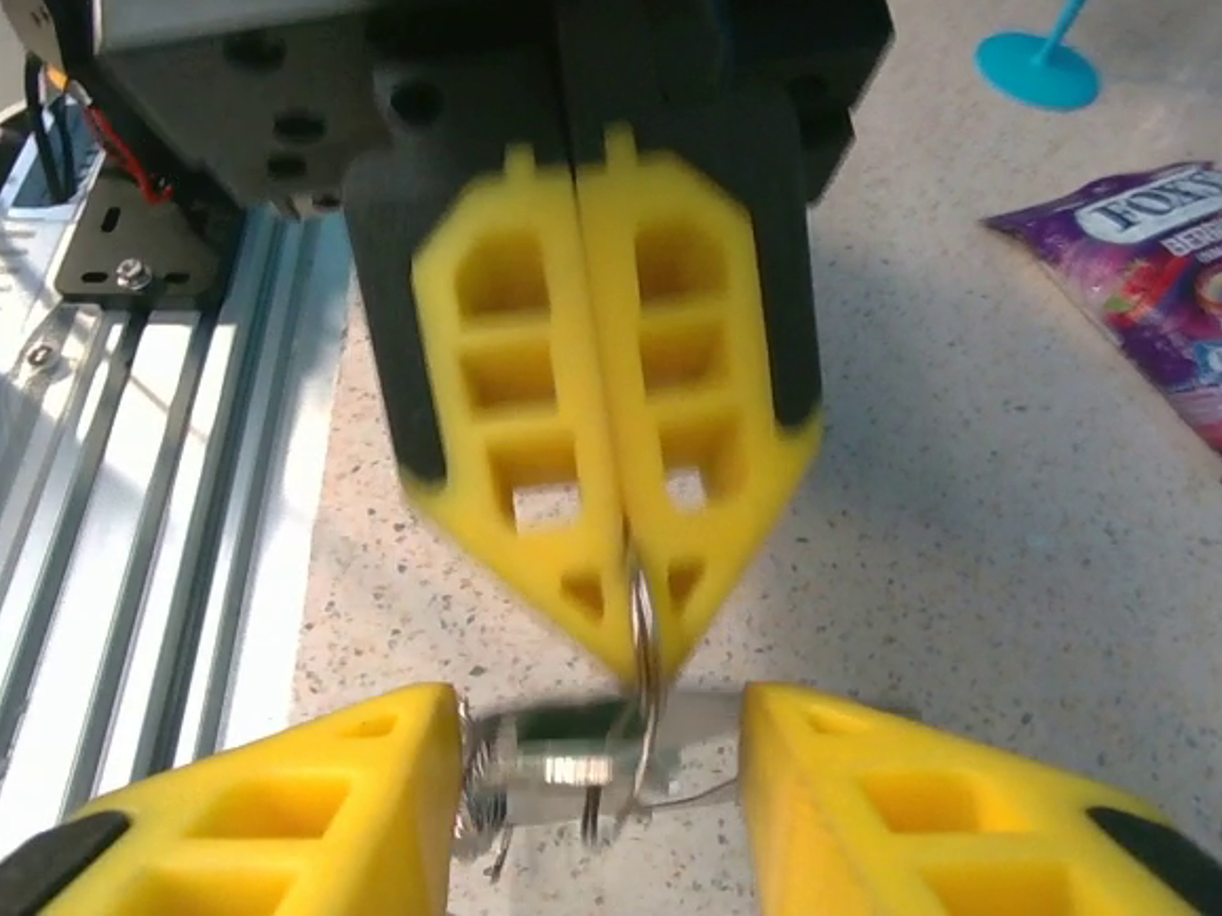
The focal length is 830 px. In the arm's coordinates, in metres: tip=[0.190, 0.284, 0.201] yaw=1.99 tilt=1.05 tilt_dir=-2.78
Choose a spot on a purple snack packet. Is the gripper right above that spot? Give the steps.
Purple snack packet: pixel (1155, 250)
Where the gripper would land: (594, 742)
Error right in the image ≈ 0.272 m
Error up in the image ≈ 0.247 m
Image right, in the arm's axes = (cos(yaw), sin(yaw)) = (cos(1.99), sin(1.99)) = (-0.407, 0.913)
Image up, in the arm's axes = (-sin(yaw), cos(yaw)) = (-0.913, -0.407)
Move = error right × image right + error up × image up = 0.272 × (-0.407, 0.913) + 0.247 × (-0.913, -0.407) = (-0.336, 0.148) m
Target = tip + move = (0.190, 0.284) + (-0.336, 0.148) = (-0.146, 0.432) m
Distance to move = √((-0.336)² + 0.148²) = 0.367 m
Lined up (within 0.02 m)? 0.367 ≥ 0.02, so no
